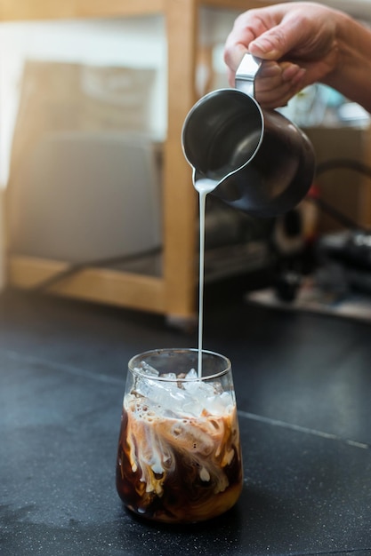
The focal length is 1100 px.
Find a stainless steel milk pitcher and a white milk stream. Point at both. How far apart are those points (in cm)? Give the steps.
Stainless steel milk pitcher: pixel (247, 148), depth ≈ 82.7 cm
White milk stream: pixel (202, 194), depth ≈ 78.6 cm
Difference in the image plane ≈ 5.1 cm
Depth difference = 82.7 − 78.6 = 4.1 cm
Total distance = √(difference in the image plane² + depth difference²) = √(5.1² + 4.1²) = 6.5 cm
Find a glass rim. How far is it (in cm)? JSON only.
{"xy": [179, 349], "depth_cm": 79.7}
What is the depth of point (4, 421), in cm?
92.1
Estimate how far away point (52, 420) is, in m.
0.924
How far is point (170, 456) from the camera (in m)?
0.724
